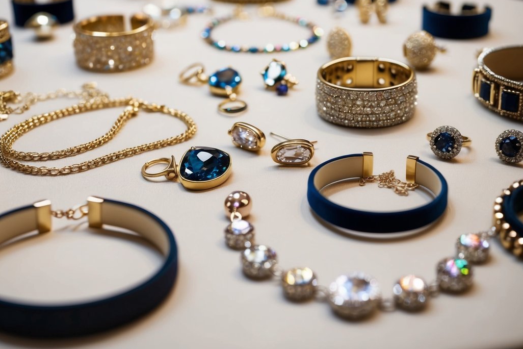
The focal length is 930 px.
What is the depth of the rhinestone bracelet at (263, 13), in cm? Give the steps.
Edge pixels: (202, 31), (323, 31)
Physical size ≈ 9.9 cm
Size in pixels = 323 − 202 = 121 px
Depth = focal length × physical size ÷ size in pixels = 930 × 9.9 ÷ 121 = 76.1 cm
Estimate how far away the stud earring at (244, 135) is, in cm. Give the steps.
Edge pixels: (229, 129), (264, 144)
Physical size ≈ 2.3 cm
Size in pixels = √((264 − 229)² + (144 − 129)²) = 38 px
Depth = focal length × physical size ÷ size in pixels = 930 × 2.3 ÷ 38 = 56.3 cm
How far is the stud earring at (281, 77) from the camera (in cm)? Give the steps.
Edge pixels: (270, 61), (295, 85)
Physical size ≈ 2.4 cm
Size in pixels = √((295 − 270)² + (85 − 61)²) = 35 px
Depth = focal length × physical size ÷ size in pixels = 930 × 2.4 ÷ 35 = 63.8 cm
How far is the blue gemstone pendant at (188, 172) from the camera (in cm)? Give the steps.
Edge pixels: (141, 168), (231, 168)
Physical size ≈ 5.1 cm
Size in pixels = 231 − 141 = 90 px
Depth = focal length × physical size ÷ size in pixels = 930 × 5.1 ÷ 90 = 52.7 cm
